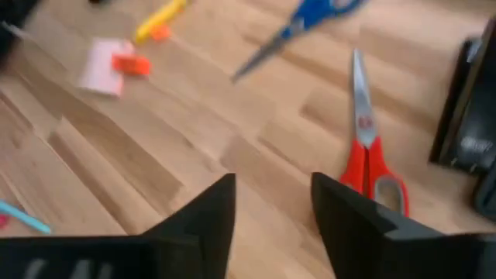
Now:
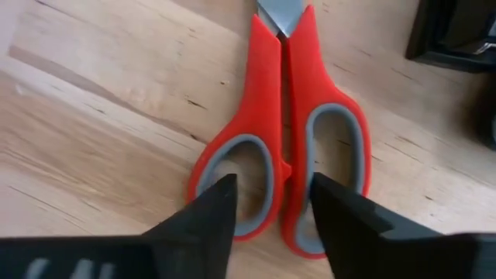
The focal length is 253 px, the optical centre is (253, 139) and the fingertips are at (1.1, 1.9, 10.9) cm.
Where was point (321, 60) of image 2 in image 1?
[383, 157]
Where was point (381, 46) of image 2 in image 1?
[416, 156]
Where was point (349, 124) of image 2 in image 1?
[397, 189]
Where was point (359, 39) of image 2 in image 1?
[404, 152]
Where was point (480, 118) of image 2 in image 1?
[471, 197]
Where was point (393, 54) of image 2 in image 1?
[421, 160]
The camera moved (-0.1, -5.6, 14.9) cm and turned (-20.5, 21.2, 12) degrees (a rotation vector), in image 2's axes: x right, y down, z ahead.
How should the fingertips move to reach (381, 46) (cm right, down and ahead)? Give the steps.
Match in image 1: (416, 156)
Lens distortion: small
Without the rotation = (416, 156) rotated by (20.5, -21.2, -12) degrees = (301, 45)
Shift in x = 301 - 381 = -80 px
Pixels from centre = 301 - 253 = 48 px
Depth = (focal length · move right - pixels from centre · move ahead) / shift = (253 · (-0.1) - 48 · 14.9) / (-80) = (-25.3 - 715.2) / (-80) = -740.5 / (-80) = 9.3 cm
Right of the camera = (x - centre x) · depth / focal length = (381 - 253) · 9.3 / 253 = 4.7 cm
Down from the camera = (y - centre y) · depth / focal length = (46 - 139) · 9.3 / 253 = -3.4 cm
From the fingertips = (right, down, depth) - fingertips = (4.7, -3.4, 9.3) - (1.1, 1.9, 10.9) = (3.6, -5.3, -1.6) cm
Between the fingers? no
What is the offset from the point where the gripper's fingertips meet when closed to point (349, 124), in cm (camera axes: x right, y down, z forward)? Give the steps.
Match in image 1: (397, 189)
Lens distortion: small
Without the rotation = (397, 189) rotated by (20.5, -21.2, -12) degrees = (289, 78)
Shift in x = 289 - 349 = -60 px
Pixels from centre = 289 - 253 = 36 px
Depth = (focal length · move right - pixels from centre · move ahead) / shift = (253 · (-0.1) - 36 · 14.9) / (-60) = (-25.3 - 536.4) / (-60) = -561.7 / (-60) = 9.4 cm
Right of the camera = (x - centre x) · depth / focal length = (349 - 253) · 9.4 / 253 = 3.6 cm
Down from the camera = (y - centre y) · depth / focal length = (124 - 139) · 9.4 / 253 = -0.6 cm
From the fingertips = (right, down, depth) - fingertips = (3.6, -0.6, 9.4) - (1.1, 1.9, 10.9) = (2.5, -2.5, -1.5) cm
Between the fingers? no
